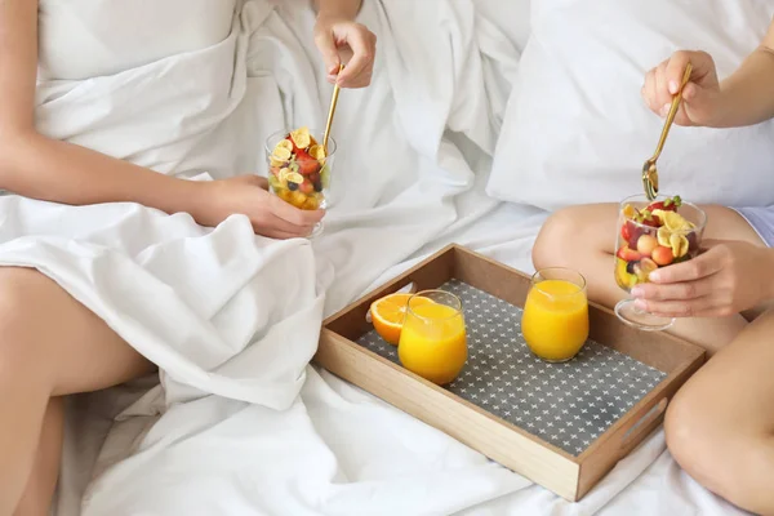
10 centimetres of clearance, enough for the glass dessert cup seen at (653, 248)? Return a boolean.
true
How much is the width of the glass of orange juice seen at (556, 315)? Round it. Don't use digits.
seven centimetres
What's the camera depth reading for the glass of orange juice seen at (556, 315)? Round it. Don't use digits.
one hundred fifty-five centimetres
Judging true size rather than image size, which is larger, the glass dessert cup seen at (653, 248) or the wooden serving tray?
the wooden serving tray
